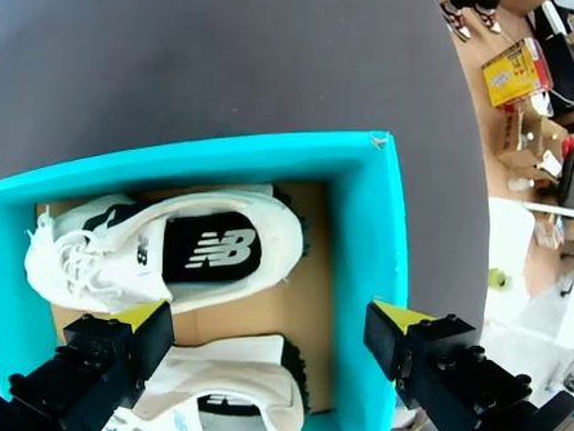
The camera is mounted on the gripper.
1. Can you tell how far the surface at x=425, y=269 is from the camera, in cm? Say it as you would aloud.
twenty-nine centimetres
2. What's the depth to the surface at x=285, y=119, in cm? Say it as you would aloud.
twenty-seven centimetres
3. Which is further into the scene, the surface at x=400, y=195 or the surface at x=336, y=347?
the surface at x=336, y=347
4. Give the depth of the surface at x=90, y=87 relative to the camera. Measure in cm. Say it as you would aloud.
twenty-four centimetres
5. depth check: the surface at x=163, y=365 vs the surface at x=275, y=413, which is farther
the surface at x=163, y=365
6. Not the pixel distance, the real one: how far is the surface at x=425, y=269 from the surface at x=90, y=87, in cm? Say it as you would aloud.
forty-six centimetres
